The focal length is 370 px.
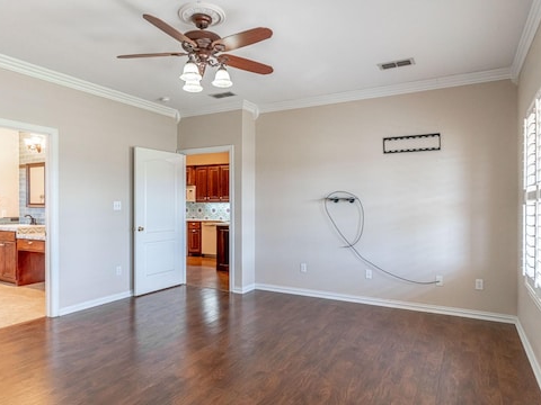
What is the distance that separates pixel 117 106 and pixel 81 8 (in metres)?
2.30

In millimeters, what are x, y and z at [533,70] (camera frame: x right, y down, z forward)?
(2184, -1099, 3145)

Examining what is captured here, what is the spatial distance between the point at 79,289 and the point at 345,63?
4041 mm

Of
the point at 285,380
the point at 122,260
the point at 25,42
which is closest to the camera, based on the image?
the point at 285,380

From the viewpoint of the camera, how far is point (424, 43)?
347 cm

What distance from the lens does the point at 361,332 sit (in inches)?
150

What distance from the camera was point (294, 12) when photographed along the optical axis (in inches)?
114

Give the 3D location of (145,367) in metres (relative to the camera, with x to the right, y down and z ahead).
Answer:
(-0.99, 1.31, 2.97)

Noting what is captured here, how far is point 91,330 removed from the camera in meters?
3.82

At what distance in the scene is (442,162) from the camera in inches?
176

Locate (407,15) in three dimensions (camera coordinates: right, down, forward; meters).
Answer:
(1.07, -1.47, 2.95)

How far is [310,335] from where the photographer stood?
3719mm

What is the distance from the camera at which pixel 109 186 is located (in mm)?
4917

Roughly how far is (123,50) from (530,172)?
12.5 ft

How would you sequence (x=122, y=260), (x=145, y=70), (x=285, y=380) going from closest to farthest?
(x=285, y=380) → (x=145, y=70) → (x=122, y=260)

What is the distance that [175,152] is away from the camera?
19.5 ft

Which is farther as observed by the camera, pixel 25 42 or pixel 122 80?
pixel 122 80

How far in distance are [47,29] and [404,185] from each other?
406 centimetres

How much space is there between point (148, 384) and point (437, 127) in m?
4.04

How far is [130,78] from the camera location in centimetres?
435

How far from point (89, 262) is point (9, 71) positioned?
7.54 feet

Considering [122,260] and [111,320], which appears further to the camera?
[122,260]

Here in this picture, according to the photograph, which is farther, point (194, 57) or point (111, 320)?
point (111, 320)
